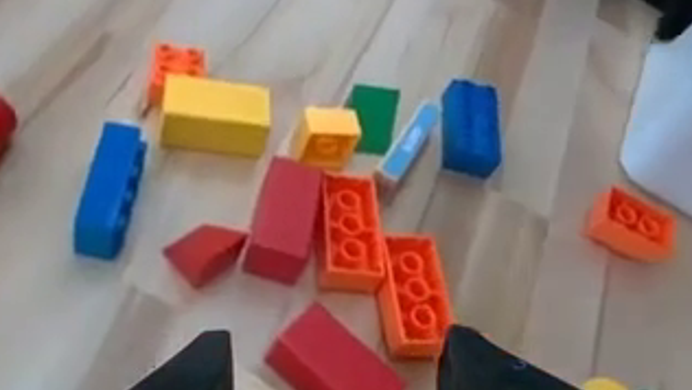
For this photo, is the spot at (636, 71) or the spot at (224, 12) closer to the camera?
=> the spot at (224, 12)
Estimate the camera's range to the spot at (594, 198).
=> It's about 19.8 inches away.
How far into the scene is the spot at (535, 132), counting from the camera?
=> That's 20.6 inches.
Depth estimate for the spot at (401, 110), please.
=> Maybe 19.3 inches.
What's the camera depth reading for the spot at (471, 62)?
=> I'd say 21.4 inches.
Tell me how far into the scene the spot at (638, 147) sits, measured from the camera.
=> The camera is 20.3 inches from the spot at (638, 147).
